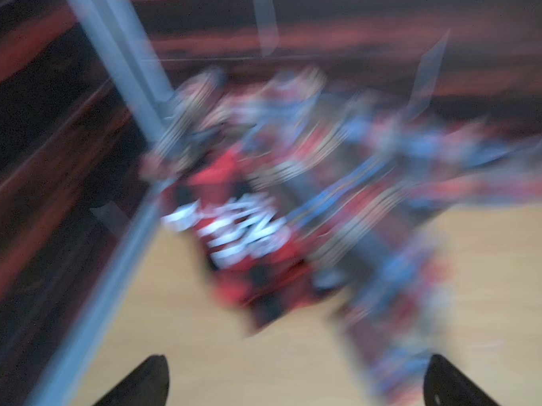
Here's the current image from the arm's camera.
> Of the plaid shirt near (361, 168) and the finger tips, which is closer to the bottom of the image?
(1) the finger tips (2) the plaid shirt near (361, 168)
(1)
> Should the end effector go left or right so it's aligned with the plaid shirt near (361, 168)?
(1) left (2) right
(2)
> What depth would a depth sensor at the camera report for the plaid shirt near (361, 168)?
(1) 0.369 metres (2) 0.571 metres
(1)
